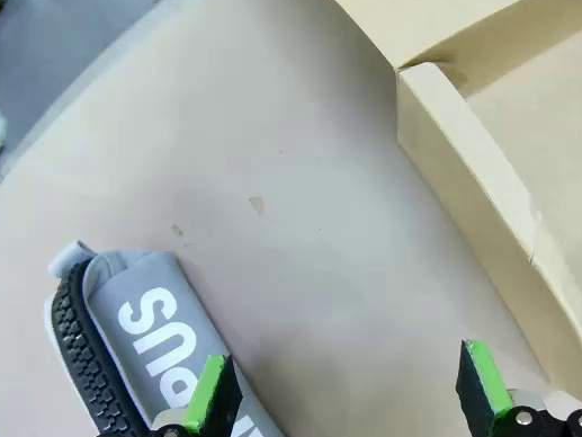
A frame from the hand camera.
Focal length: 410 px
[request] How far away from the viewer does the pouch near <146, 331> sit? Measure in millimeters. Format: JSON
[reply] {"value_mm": 232}
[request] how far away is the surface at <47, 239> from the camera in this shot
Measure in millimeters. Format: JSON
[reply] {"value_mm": 309}
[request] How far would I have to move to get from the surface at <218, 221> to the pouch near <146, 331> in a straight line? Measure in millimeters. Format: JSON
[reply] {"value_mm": 87}
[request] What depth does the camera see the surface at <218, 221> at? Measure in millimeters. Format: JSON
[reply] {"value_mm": 272}
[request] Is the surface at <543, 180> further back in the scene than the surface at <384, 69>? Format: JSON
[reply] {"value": false}
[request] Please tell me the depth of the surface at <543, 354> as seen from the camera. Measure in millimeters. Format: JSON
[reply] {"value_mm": 191}
